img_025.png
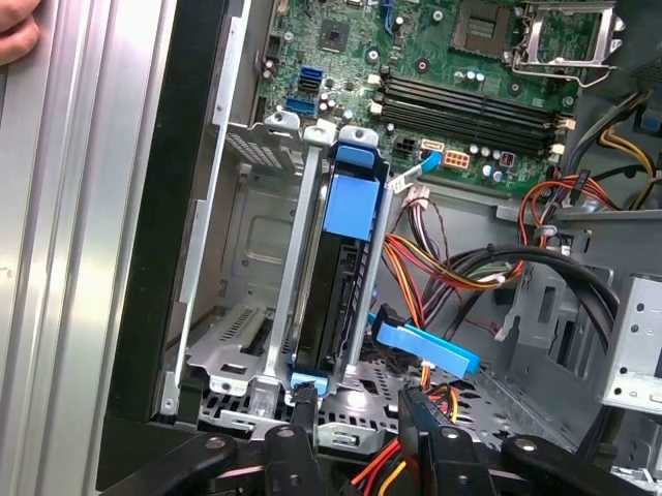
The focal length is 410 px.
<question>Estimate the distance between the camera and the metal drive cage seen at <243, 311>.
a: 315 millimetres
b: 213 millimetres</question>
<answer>a: 315 millimetres</answer>
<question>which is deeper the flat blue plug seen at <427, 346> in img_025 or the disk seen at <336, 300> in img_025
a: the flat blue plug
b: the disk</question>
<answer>b: the disk</answer>
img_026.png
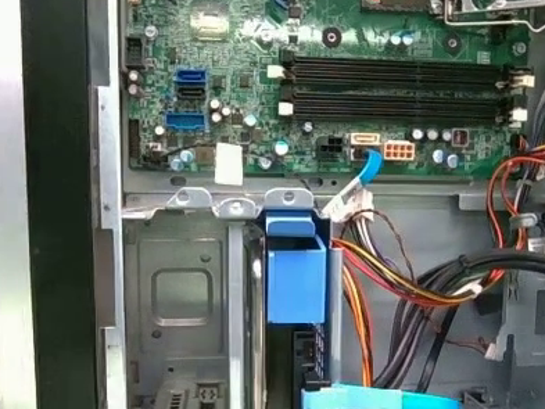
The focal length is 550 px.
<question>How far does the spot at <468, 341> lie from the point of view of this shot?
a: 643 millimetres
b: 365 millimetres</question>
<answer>b: 365 millimetres</answer>
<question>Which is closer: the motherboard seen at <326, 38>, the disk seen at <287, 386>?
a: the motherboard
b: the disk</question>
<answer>b: the disk</answer>
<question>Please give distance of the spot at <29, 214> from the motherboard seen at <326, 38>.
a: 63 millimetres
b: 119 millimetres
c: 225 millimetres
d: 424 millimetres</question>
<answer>c: 225 millimetres</answer>
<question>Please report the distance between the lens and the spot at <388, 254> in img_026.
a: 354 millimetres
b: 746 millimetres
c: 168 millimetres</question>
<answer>a: 354 millimetres</answer>
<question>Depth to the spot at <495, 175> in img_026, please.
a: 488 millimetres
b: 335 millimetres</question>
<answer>b: 335 millimetres</answer>
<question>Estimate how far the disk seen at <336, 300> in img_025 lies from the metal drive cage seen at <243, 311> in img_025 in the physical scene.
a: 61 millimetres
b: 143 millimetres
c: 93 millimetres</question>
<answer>b: 143 millimetres</answer>
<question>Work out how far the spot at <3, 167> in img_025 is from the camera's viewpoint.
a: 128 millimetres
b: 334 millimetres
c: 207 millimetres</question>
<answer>b: 334 millimetres</answer>
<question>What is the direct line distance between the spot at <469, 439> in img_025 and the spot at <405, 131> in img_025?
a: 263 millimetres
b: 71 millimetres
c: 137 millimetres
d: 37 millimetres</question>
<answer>a: 263 millimetres</answer>
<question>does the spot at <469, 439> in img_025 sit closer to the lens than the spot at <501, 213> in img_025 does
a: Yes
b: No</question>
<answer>a: Yes</answer>
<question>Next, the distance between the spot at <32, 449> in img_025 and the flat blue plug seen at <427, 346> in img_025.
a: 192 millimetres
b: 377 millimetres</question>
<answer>b: 377 millimetres</answer>
